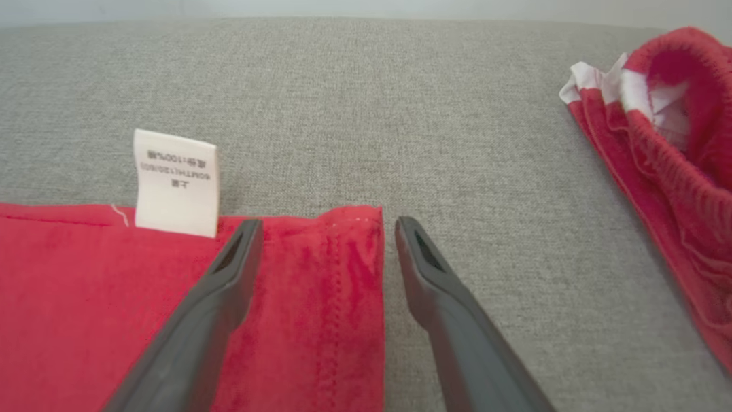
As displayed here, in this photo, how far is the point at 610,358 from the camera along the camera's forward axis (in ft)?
0.30

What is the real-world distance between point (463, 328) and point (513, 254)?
45 millimetres

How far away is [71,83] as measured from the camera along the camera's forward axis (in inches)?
6.01

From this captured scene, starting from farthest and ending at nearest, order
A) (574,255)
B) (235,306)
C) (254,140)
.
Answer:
(254,140), (574,255), (235,306)

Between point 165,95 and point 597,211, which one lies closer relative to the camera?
point 597,211

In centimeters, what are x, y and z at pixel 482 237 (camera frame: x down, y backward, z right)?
(1.0, -11.0, 3.7)

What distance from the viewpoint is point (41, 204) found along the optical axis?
0.366ft

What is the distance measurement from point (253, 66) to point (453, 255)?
13.0 cm

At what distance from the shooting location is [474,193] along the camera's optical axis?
12.0 centimetres

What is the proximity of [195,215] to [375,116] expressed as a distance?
80 millimetres

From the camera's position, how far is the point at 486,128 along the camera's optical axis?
13.9 centimetres

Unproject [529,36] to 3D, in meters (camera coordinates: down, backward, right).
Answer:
(-0.091, -0.187, 0.088)

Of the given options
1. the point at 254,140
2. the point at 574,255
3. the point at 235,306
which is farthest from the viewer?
the point at 254,140

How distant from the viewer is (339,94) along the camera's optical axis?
0.486 ft

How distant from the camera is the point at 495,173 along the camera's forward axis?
0.412ft

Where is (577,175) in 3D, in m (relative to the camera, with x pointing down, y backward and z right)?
(-0.011, -0.128, 0.078)

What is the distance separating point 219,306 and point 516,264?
0.283 ft

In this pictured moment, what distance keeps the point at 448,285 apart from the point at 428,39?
5.71 inches

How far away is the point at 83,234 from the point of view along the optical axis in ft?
0.37

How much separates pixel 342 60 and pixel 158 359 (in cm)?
14.8

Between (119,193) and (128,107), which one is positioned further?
(128,107)

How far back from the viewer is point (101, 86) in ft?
0.50

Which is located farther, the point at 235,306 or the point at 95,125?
the point at 95,125
